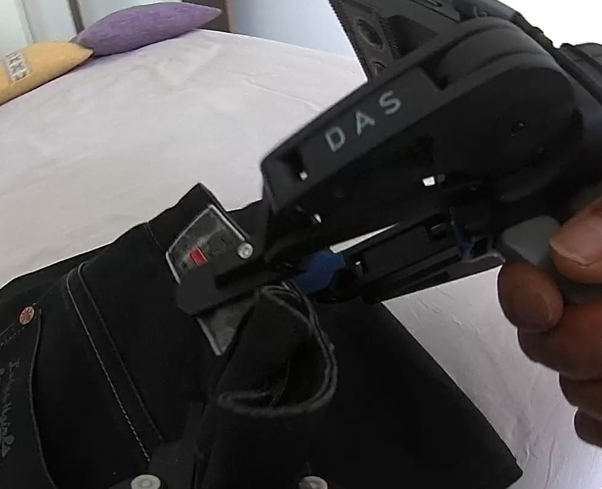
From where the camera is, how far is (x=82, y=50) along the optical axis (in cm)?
81.9

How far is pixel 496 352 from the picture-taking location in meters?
0.181

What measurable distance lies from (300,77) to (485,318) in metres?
0.439

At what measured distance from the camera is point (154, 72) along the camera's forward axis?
0.625m

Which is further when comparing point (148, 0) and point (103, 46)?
point (148, 0)

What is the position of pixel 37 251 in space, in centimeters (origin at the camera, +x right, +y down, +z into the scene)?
(-20.6, -0.3, 24.6)

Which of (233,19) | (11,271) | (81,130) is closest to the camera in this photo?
(11,271)

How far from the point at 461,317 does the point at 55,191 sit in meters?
0.363

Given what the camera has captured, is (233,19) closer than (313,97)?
No

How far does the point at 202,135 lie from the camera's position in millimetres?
377

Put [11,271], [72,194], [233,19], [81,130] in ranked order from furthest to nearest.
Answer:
[233,19] → [81,130] → [72,194] → [11,271]

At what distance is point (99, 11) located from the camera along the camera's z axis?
227.3cm

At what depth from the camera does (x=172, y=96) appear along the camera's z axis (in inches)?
19.38

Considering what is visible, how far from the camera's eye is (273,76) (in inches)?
20.86

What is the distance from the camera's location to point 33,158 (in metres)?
0.386

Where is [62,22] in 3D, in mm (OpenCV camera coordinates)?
(-1539, -1725, 1959)

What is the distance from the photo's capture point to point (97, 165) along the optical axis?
1.137 ft

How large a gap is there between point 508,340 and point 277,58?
23.23 inches

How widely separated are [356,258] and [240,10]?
7.736ft

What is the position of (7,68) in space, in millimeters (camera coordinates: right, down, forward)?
(-748, -546, 720)

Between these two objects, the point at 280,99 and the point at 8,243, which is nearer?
the point at 8,243

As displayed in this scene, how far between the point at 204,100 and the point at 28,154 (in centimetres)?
24.9

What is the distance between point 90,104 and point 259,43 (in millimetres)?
376
